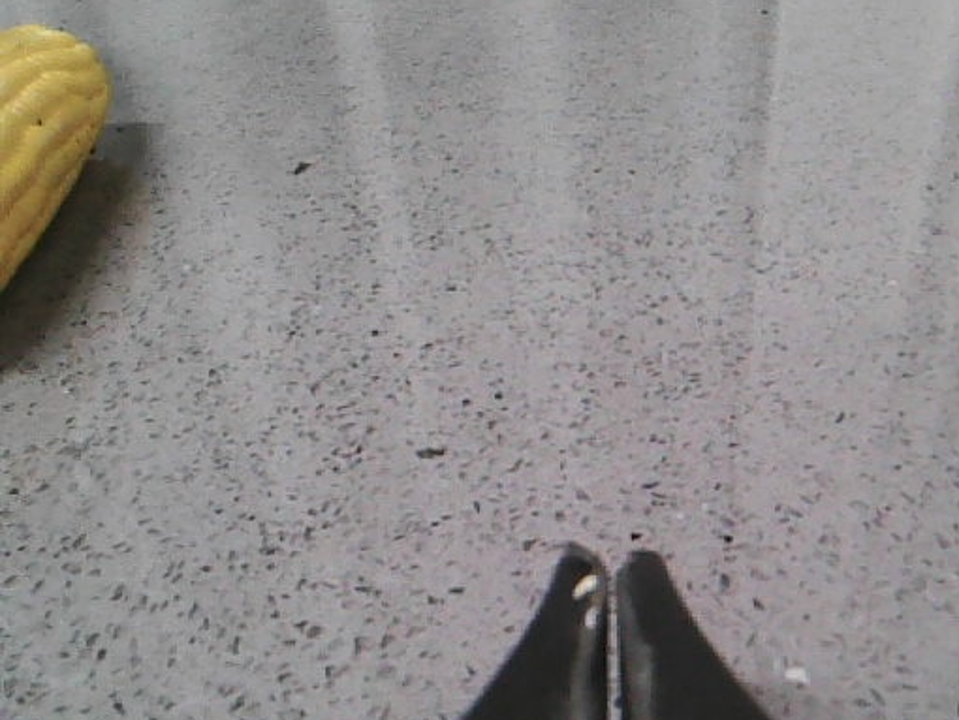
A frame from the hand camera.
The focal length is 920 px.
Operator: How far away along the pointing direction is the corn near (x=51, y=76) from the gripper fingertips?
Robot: Around 19.9 centimetres to go.
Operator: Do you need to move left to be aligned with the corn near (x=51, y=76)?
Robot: yes
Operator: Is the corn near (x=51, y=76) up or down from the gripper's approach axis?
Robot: It's up in the gripper's frame.
